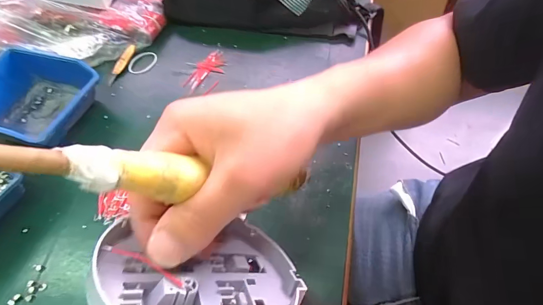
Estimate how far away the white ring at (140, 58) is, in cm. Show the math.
Edges: (127, 70), (157, 56)
Actual size ≈ 4.8 cm
Size in the image = √((157 - 127)² + (70 - 56)²) = 33 px
Focal length ≈ 310 px
Distance = focal length × actual size / size in the image = 310 × 4.8 / 33 = 45.1 cm
